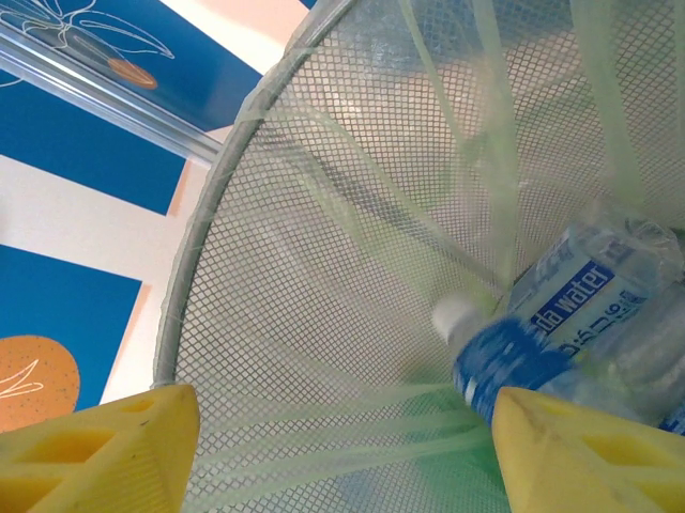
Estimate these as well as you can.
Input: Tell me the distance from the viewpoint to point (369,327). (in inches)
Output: The camera is 10.3 inches from point (369,327).
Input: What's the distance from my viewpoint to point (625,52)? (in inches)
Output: The depth is 6.1 inches.
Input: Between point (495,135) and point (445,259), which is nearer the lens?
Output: Looks like point (495,135).
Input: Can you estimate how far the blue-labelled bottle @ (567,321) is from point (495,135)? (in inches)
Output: That's roughly 5.3 inches.
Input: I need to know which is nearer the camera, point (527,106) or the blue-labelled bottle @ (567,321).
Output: It looks like point (527,106) is nearer.
